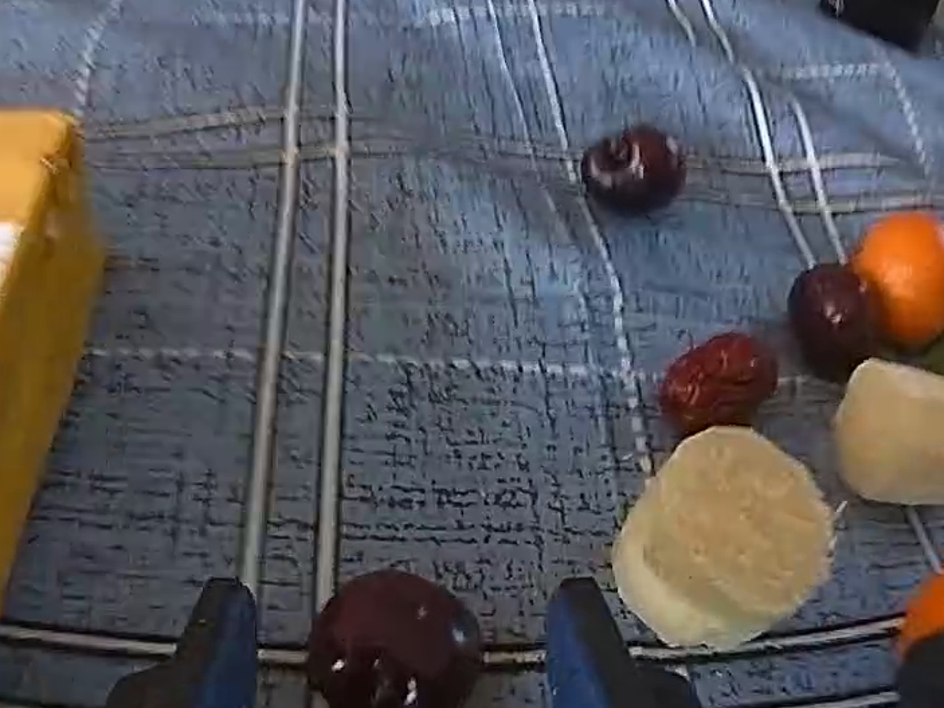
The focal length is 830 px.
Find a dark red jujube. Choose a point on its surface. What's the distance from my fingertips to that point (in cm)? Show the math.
Where the fingertips would meet: pixel (401, 599), depth ≈ 13.1 cm
Dark red jujube: pixel (392, 668), depth ≈ 12.7 cm
Ahead = object depth − fingertip depth = 12.7 − 13.1 = -0.4 cm
Right of the fingertips ≈ -0.1 cm
Down from the fingertips ≈ 1.1 cm
Distance = √(ahead² + right² + down²) = √((-0.4)² + (-0.1)² + 1.1²) = 1.2 cm
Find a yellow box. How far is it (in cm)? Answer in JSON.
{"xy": [58, 231], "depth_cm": 16.1}
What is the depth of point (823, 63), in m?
0.280
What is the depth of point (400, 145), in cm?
23.0
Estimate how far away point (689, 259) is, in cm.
21.4
